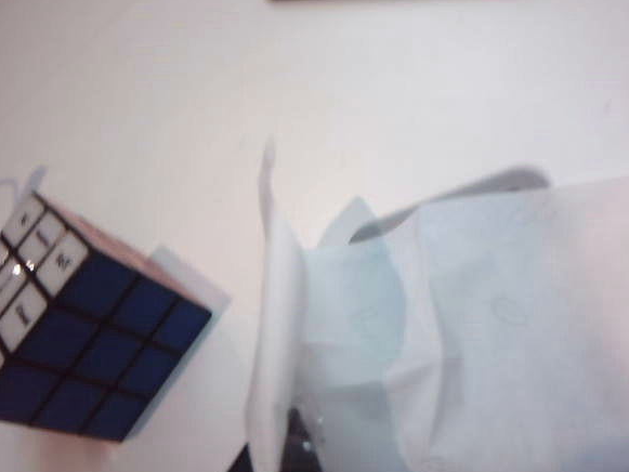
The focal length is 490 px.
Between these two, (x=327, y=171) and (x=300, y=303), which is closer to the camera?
(x=300, y=303)

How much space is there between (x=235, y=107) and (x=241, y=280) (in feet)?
0.326

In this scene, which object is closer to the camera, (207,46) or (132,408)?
(132,408)

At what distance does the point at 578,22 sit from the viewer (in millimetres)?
166

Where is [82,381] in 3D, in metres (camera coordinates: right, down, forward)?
(-0.074, 0.047, 0.163)

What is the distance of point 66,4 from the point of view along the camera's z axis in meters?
0.460

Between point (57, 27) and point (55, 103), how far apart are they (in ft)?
0.404

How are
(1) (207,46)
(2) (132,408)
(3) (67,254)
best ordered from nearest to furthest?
(3) (67,254) → (2) (132,408) → (1) (207,46)

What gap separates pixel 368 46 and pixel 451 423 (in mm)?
161

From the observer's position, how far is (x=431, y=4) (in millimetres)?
208

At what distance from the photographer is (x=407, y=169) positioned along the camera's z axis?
0.175 metres

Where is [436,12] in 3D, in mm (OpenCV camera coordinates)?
(51, -94, 204)

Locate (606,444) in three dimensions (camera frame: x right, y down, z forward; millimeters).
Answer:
(66, 47, 109)

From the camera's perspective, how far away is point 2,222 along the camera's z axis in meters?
0.318

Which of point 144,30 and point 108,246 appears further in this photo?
point 144,30

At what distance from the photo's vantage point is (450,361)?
0.133 meters

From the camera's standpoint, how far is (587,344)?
12.0 cm

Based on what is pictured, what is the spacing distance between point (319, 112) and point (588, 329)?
0.137 metres

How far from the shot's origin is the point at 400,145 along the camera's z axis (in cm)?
18.2

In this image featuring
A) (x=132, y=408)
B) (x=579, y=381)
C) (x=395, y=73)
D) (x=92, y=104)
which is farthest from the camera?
(x=92, y=104)

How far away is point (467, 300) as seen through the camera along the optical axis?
138 mm

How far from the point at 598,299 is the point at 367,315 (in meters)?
0.063
